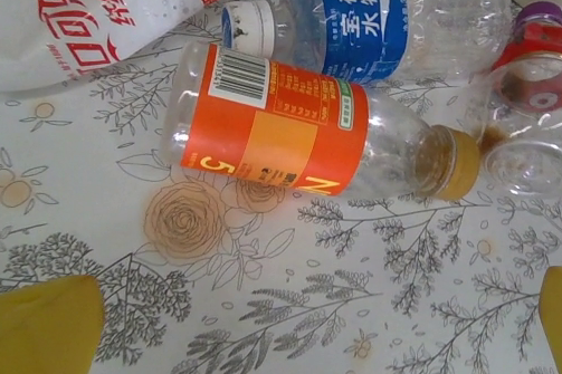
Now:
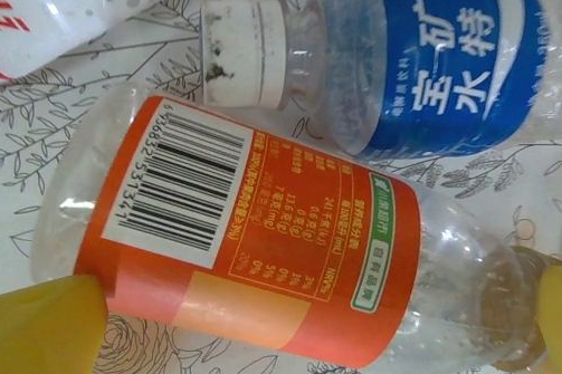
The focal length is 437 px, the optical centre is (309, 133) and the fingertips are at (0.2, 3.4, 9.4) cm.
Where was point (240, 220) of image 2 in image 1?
[274, 85]
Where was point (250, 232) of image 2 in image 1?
[280, 90]
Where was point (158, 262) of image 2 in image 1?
[236, 104]
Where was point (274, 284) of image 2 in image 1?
[297, 115]
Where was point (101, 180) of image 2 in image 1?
[199, 78]
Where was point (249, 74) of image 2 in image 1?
[256, 34]
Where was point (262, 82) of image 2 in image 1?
[262, 38]
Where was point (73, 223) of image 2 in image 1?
[190, 98]
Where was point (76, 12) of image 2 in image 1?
[158, 15]
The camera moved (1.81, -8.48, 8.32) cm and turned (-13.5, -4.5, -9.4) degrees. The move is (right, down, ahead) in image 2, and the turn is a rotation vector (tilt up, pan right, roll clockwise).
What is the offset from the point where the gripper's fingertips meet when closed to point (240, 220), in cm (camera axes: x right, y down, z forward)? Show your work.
Same point in image 1: (274, 85)
Lens distortion: small
Without the rotation = (274, 85) rotated by (13.5, 4.5, 9.4) degrees = (325, -26)
Parallax in y = -26 - 220 = -246 px
Pixels from centre = -26 - 133 = -159 px
Depth = (focal length * move down - pixels from centre * move ahead) / parallax = (437 * (-8.48) - (-159) * 8.32) / (-246) = (-3705.76 - (-1322.88)) / (-246) = -2382.88 / (-246) = 9.7 cm
Right of the camera = (x - centre x) * depth / focal length = (240 - 309) * 9.7 / 437 = -1.5 cm
Down from the camera = (y - centre y) * depth / focal length = (220 - 133) * 9.7 / 437 = 1.9 cm
From the fingertips = (right, down, depth) - fingertips = (-1.5, 1.9, 9.7) - (0.2, 3.4, 9.4) = (-1.7, -1.5, 0.3) cm
Would the fingertips close on that exact spot? maybe
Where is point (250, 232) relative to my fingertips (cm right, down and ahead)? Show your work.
Same point in image 1: (280, 90)
Lens distortion: small
Without the rotation = (280, 90) rotated by (13.5, 4.5, 9.4) degrees = (330, -20)
Parallax in y = -20 - 232 = -252 px
Pixels from centre = -20 - 133 = -153 px
Depth = (focal length * move down - pixels from centre * move ahead) / parallax = (437 * (-8.48) - (-153) * 8.32) / (-252) = (-3705.76 - (-1272.96)) / (-252) = -2432.8 / (-252) = 9.7 cm
Right of the camera = (x - centre x) * depth / focal length = (250 - 309) * 9.7 / 437 = -1.3 cm
Down from the camera = (y - centre y) * depth / focal length = (232 - 133) * 9.7 / 437 = 2.2 cm
From the fingertips = (right, down, depth) - fingertips = (-1.3, 2.2, 9.7) - (0.2, 3.4, 9.4) = (-1.5, -1.2, 0.3) cm
Would the fingertips close on that exact spot? maybe
